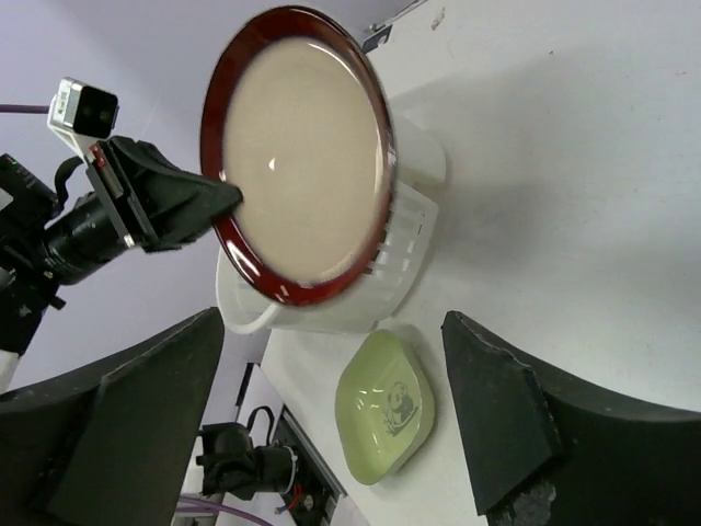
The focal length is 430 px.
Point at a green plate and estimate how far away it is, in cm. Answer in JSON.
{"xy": [386, 410], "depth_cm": 49.6}
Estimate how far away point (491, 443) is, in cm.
9.5
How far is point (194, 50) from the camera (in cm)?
76.7
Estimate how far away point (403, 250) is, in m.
0.480
